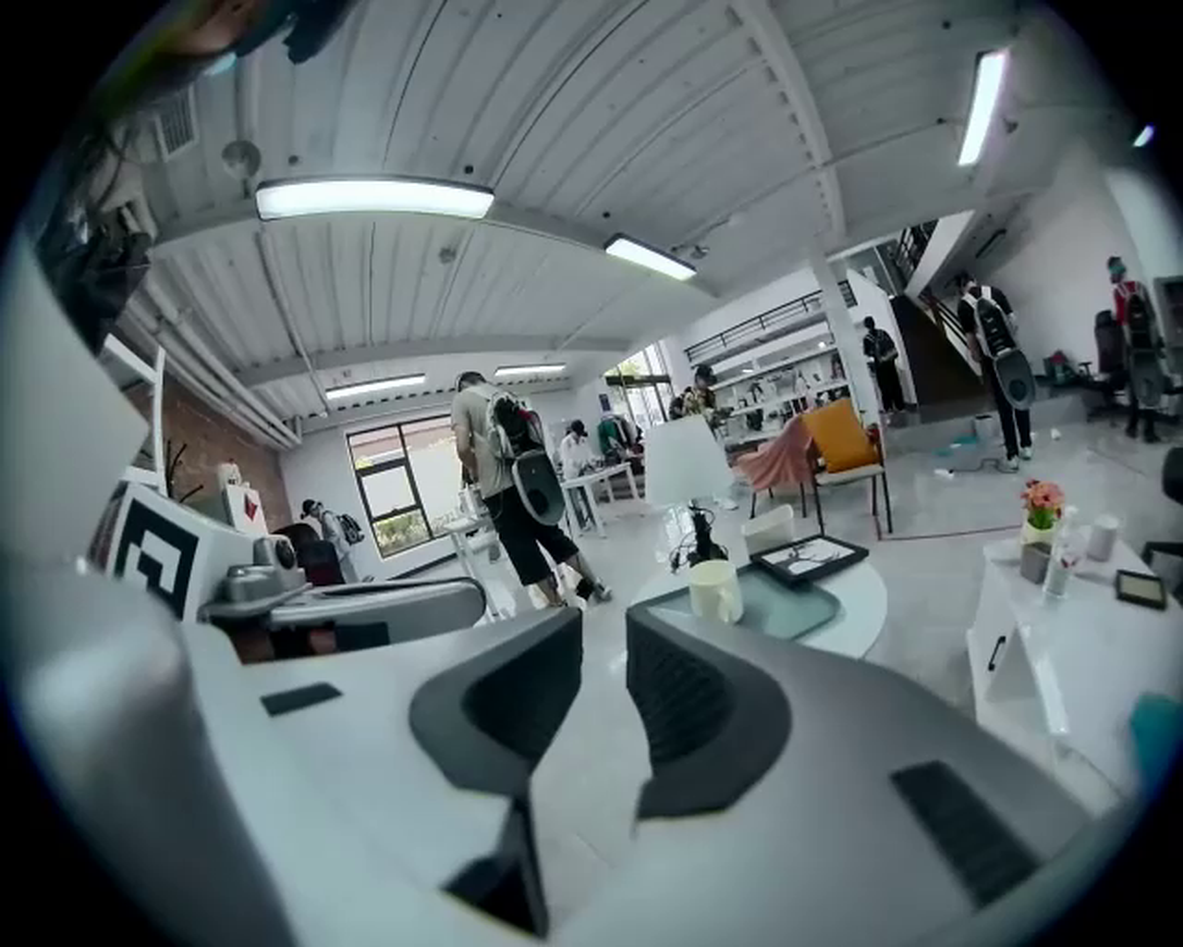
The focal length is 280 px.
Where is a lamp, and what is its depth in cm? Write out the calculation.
Location: (684, 455)
Edge pixels: (650, 501), (733, 480)
Span in pixels = √((733 - 650)² + (501 - 480)²) = 86 px
Real span ≈ 18.1 cm
Depth = focal length × real span / span in pixels = 280 × 18.1 / 86 = 58.9 cm
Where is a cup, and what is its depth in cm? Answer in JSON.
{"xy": [716, 600], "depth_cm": 39.2}
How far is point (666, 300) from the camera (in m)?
3.461
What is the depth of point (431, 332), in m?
2.683
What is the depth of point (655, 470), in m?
0.601
